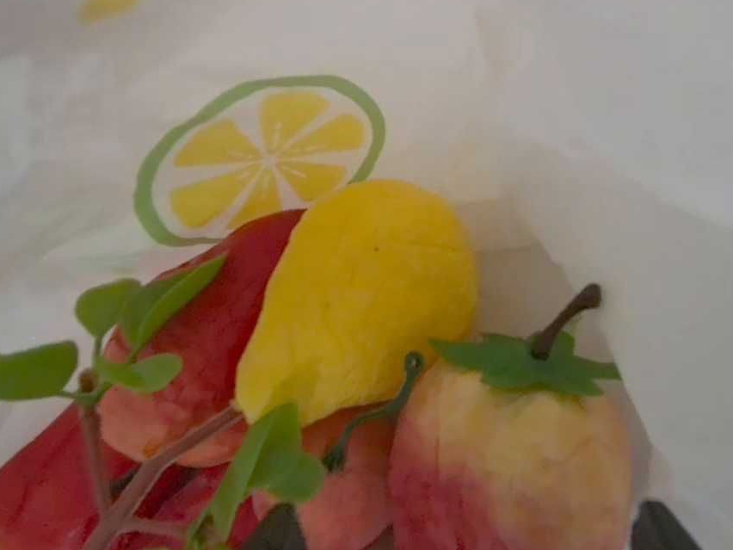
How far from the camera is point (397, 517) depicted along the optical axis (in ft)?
0.424

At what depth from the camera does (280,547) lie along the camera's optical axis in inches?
3.61

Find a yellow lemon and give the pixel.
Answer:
(365,301)

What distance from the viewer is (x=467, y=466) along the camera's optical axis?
0.385 feet

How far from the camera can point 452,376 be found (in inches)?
4.87

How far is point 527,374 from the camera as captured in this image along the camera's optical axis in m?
0.120

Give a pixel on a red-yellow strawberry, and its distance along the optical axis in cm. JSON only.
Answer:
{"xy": [507, 508], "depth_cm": 11.3}

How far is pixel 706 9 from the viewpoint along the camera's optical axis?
0.157 metres

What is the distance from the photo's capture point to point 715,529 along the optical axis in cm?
13.1

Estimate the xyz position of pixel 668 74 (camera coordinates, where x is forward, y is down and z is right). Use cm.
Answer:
(15.8, -5.7, 9.2)

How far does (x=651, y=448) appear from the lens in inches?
5.55

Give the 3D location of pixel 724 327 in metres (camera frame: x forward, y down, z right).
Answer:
(0.137, 0.013, 0.092)
